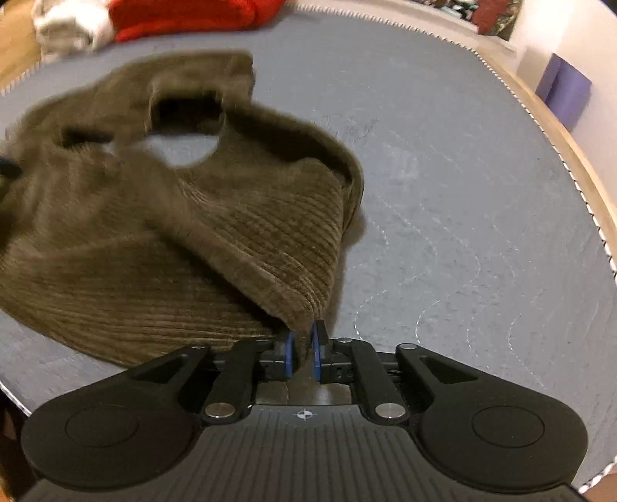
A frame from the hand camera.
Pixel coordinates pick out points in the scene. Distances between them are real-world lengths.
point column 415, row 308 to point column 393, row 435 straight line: 19 centimetres
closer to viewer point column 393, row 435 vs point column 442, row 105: point column 393, row 435
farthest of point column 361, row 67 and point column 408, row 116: point column 361, row 67
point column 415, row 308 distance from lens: 23 centimetres
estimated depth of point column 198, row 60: 41 centimetres
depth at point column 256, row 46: 58 centimetres
